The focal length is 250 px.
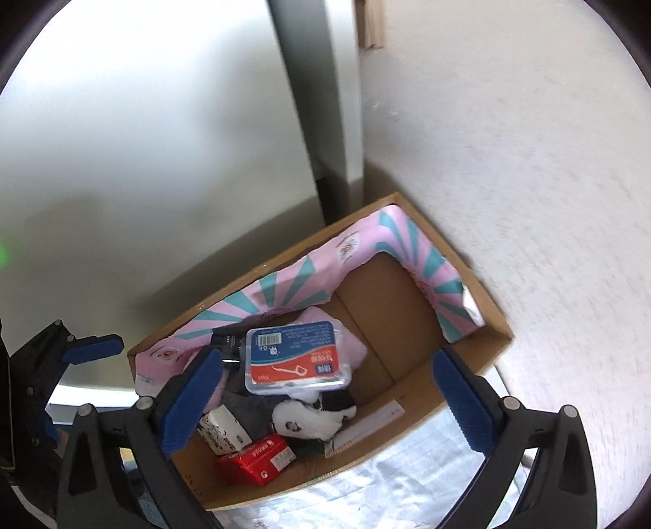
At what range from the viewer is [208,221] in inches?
9.33

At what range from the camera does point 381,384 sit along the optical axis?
263 millimetres

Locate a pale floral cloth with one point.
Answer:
(407, 484)

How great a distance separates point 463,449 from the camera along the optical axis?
8.60 inches

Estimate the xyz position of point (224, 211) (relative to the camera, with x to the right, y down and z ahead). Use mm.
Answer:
(-102, -63, 240)

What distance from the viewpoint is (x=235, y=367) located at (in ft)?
0.831

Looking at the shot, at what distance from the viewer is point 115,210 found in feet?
0.525

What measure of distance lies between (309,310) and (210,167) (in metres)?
0.186

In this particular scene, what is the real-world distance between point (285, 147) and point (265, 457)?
0.304 meters

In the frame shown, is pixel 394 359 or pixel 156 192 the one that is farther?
pixel 394 359

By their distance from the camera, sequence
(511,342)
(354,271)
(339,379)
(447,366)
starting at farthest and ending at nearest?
(354,271), (339,379), (511,342), (447,366)

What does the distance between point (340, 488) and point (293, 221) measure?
1.129 ft

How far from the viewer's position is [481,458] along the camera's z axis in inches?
8.19

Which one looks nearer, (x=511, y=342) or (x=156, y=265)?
(x=511, y=342)

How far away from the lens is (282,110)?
0.185 m

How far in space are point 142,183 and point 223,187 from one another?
0.081 meters

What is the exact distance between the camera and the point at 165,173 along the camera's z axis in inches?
6.70

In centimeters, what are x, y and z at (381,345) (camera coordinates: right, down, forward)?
(6.9, 8.6, 28.3)
